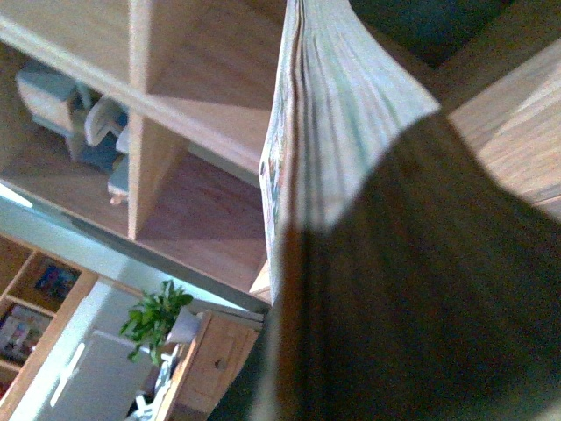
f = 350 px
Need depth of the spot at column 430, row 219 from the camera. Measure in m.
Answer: 0.093
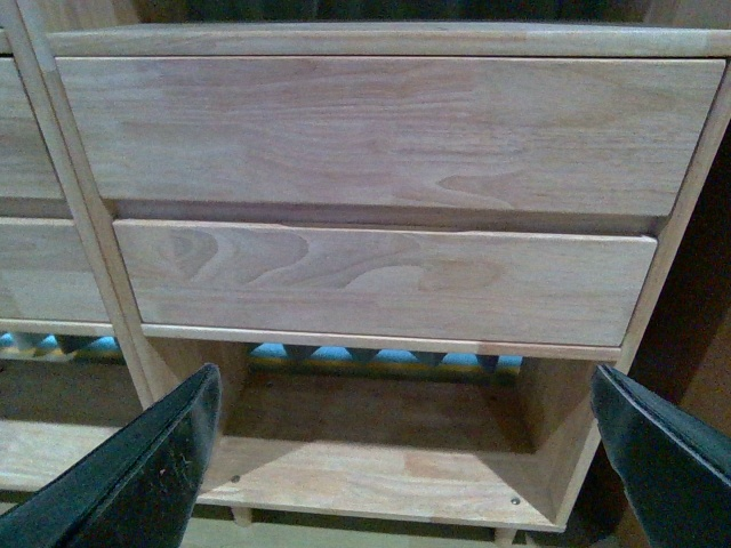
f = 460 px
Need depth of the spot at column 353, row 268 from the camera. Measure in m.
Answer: 0.467
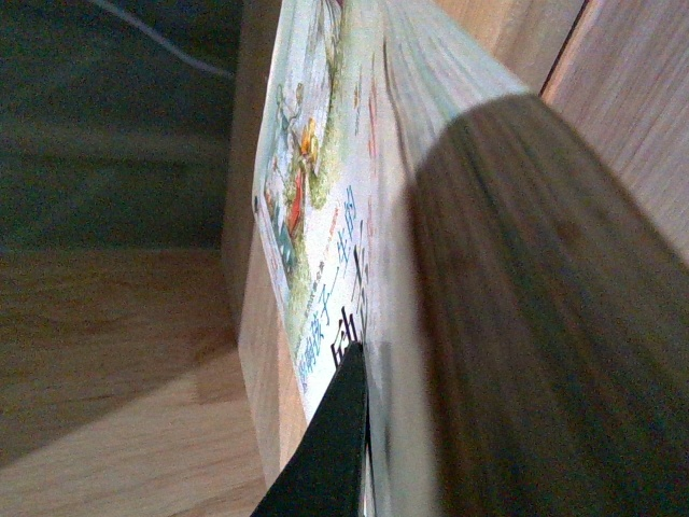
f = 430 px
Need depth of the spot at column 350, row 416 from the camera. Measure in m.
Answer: 0.073
